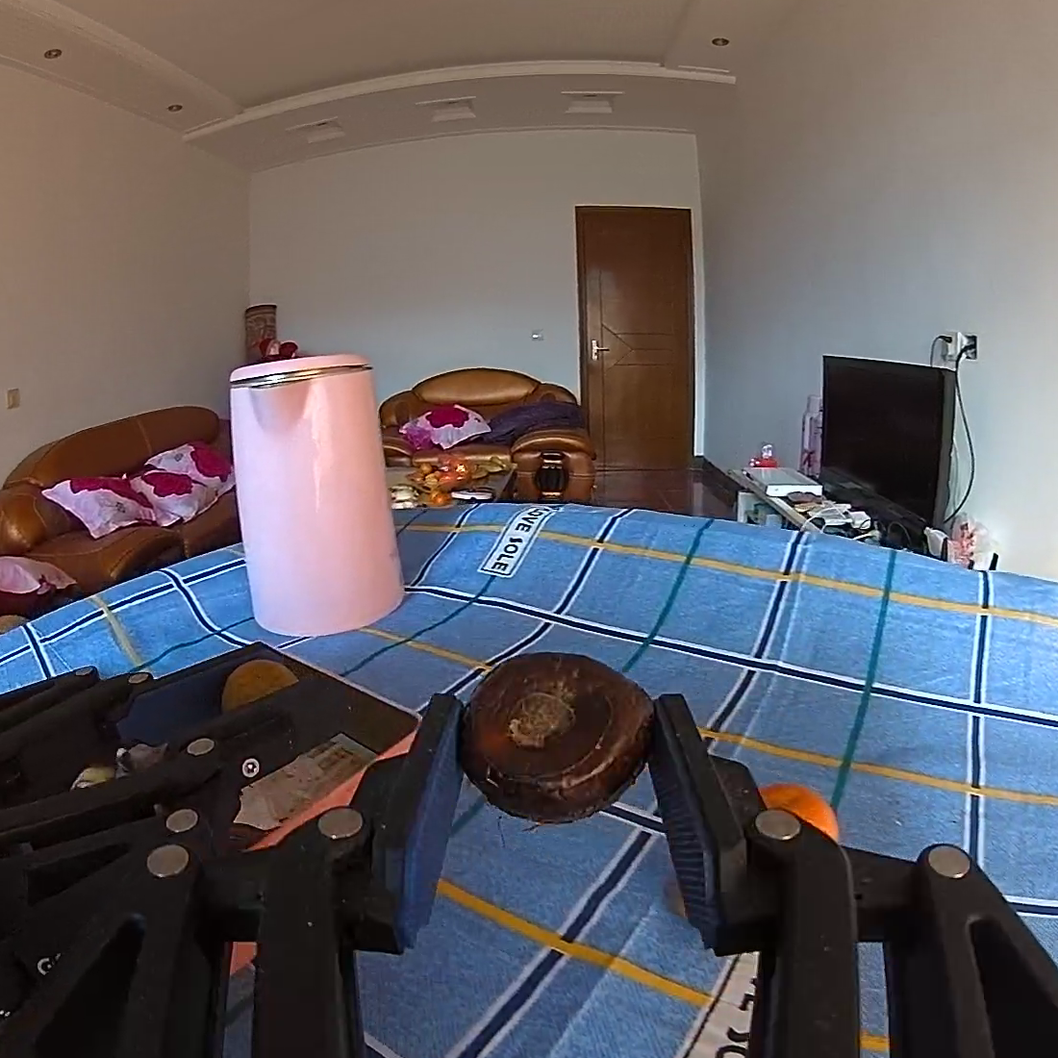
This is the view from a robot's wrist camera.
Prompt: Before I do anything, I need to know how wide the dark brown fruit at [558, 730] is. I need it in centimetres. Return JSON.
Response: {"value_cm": 3.3}

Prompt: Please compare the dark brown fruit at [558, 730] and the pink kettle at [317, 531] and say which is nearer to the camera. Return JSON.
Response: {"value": "dark brown fruit"}

